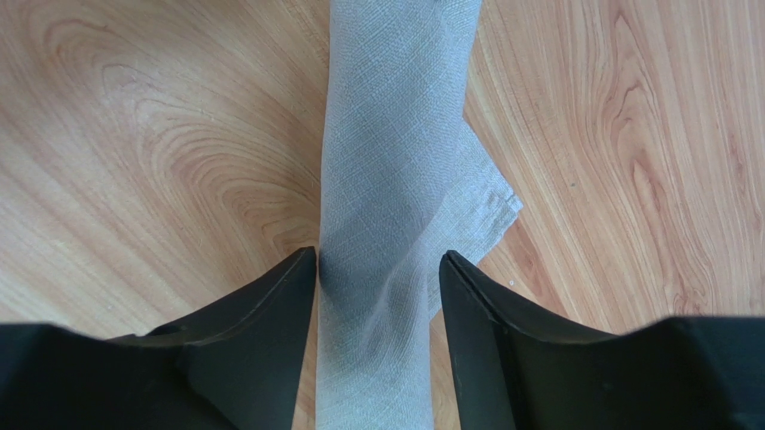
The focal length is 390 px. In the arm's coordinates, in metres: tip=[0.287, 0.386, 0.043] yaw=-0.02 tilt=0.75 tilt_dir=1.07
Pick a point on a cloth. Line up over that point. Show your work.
Cloth: pixel (421, 200)
Going straight down, the gripper lands at: (376, 257)
Offset right in the image: about 0.018 m
Offset up in the image: about 0.022 m
Image right, in the arm's axes = (cos(yaw), sin(yaw)) = (cos(-0.02), sin(-0.02)) = (1.000, -0.020)
Image up, in the arm's axes = (-sin(yaw), cos(yaw)) = (0.020, 1.000)
Move = offset right * image right + offset up * image up = 0.018 * (1.000, -0.020) + 0.022 * (0.020, 1.000) = (0.018, 0.022) m
Goal = tip + move = (0.287, 0.386) + (0.018, 0.022) = (0.305, 0.408) m
Length of the move = sqrt(0.018^2 + 0.022^2) = 0.028 m
Lined up before moving (within 0.02 m)? 0.028 >= 0.02, so no
